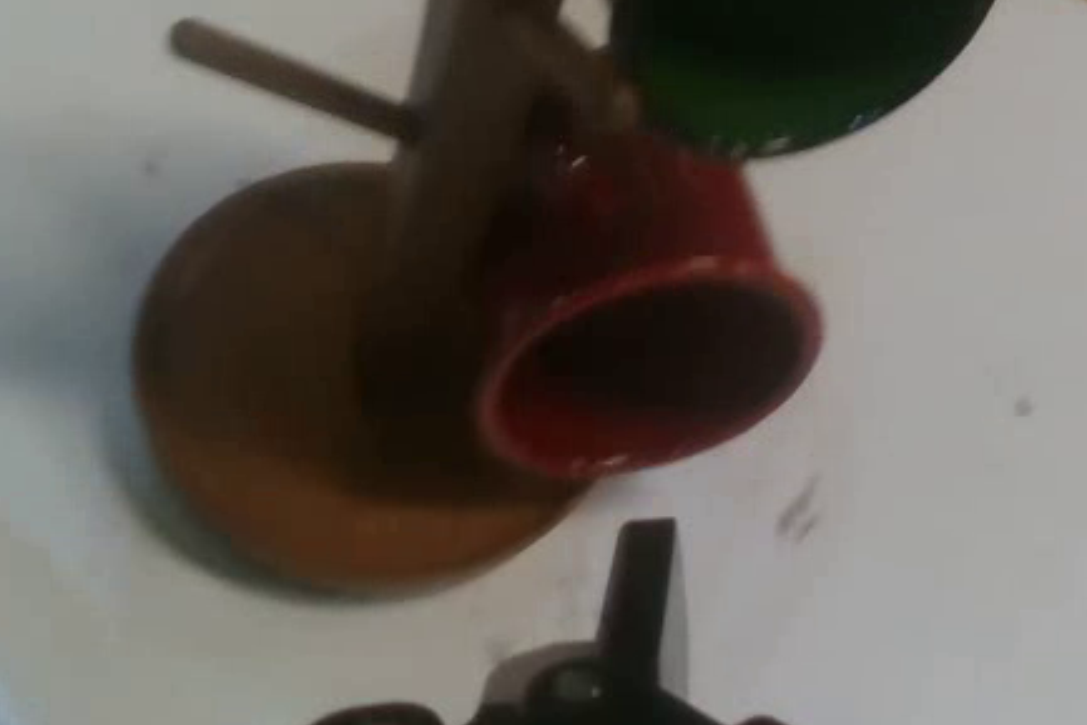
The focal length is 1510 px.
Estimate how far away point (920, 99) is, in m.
0.63
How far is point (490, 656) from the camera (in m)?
0.45
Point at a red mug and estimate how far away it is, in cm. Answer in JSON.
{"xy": [651, 332], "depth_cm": 47.3}
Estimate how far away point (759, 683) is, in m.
0.47
